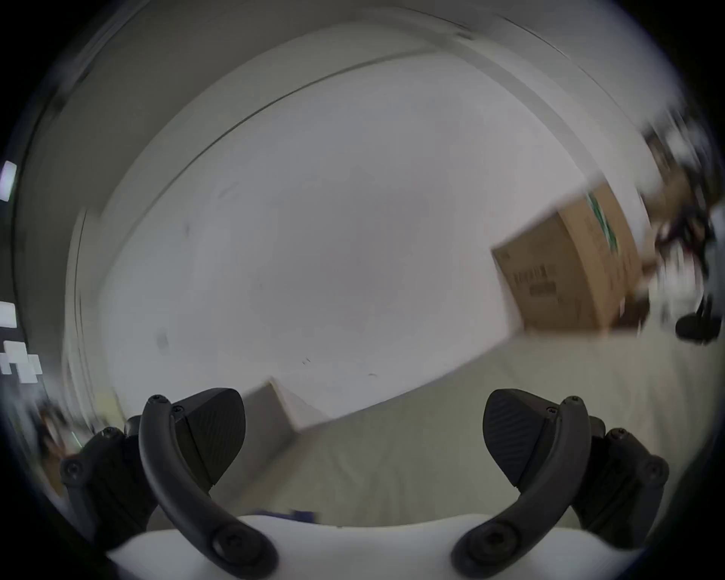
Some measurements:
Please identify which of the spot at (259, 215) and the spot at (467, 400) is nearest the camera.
The spot at (467, 400).
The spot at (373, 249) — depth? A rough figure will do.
About 1.2 m.
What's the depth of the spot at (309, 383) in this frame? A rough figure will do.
About 1.2 m.
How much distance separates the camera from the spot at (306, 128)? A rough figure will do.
About 1.3 m.
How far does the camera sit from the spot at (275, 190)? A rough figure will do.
About 1.3 m.
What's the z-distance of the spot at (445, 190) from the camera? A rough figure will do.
About 1.2 m.
